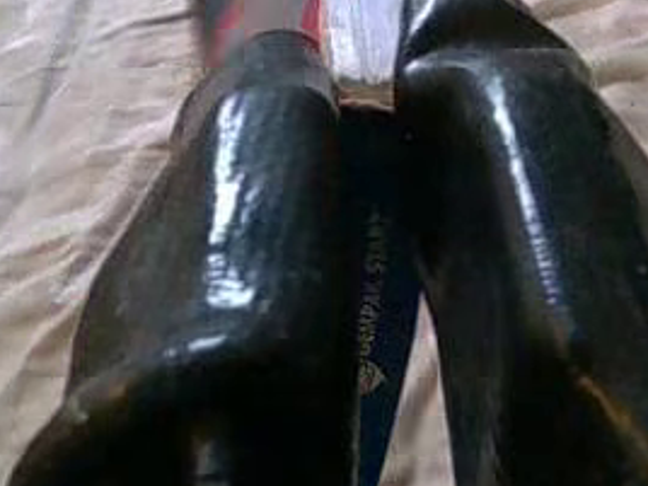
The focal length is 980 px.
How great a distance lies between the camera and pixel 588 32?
47.9 centimetres

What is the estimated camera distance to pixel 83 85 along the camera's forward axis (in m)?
0.638

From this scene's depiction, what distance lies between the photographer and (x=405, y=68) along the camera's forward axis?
0.077 metres

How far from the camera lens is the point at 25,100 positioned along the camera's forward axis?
2.156ft

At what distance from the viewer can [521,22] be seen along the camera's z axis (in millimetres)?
78

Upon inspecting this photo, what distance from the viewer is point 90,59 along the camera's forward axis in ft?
2.151

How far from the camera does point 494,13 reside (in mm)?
78
